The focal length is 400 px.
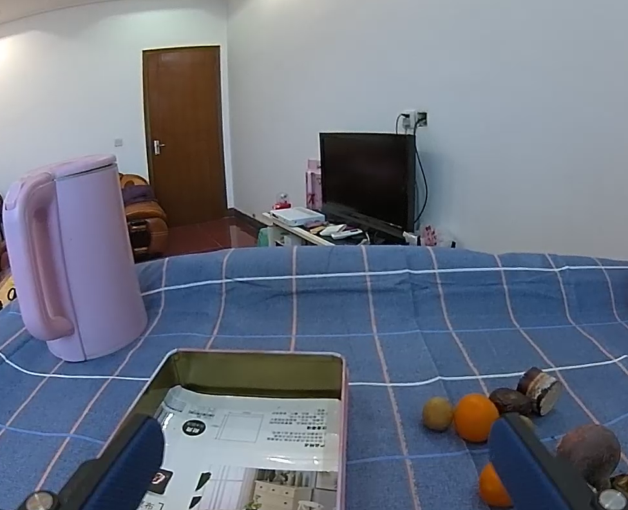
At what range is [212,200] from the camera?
441.5 centimetres

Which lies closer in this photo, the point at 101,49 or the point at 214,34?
the point at 101,49

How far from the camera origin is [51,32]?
9.805 ft

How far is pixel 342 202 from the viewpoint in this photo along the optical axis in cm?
216.0

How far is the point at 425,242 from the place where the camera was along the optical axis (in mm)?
1614

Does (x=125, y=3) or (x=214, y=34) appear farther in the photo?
(x=214, y=34)

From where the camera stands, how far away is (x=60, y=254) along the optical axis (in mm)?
342

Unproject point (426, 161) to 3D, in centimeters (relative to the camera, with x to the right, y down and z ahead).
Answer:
(51.7, -44.2, 174.9)

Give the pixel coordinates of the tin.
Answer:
(337, 445)

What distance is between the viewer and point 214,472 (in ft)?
0.78

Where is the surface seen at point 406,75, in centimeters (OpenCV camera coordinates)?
(43.7, -88.5, 173.8)

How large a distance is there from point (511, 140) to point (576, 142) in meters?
0.28

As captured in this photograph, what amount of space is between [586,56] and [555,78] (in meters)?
0.15

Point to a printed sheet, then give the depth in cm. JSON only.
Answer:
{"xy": [265, 464], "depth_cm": 24.6}

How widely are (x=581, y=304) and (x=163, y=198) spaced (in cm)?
422.6

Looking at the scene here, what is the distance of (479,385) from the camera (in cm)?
32.1

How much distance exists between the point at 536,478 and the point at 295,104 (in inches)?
116.91

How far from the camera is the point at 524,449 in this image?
0.08 meters

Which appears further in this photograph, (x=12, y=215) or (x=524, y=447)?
(x=12, y=215)

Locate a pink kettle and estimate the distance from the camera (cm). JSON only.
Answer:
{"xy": [78, 257], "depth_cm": 35.7}
